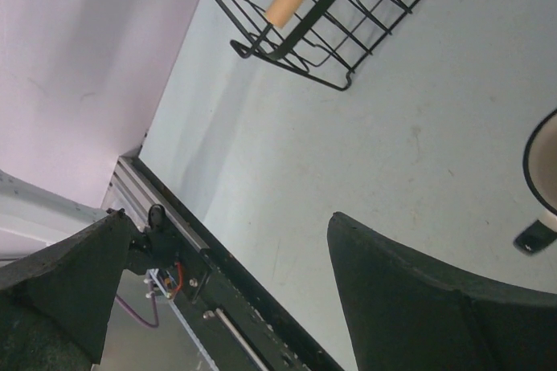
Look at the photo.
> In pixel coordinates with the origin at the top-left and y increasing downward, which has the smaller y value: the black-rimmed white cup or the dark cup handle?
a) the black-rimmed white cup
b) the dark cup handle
a)
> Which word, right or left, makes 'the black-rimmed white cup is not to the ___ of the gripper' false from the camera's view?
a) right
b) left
a)
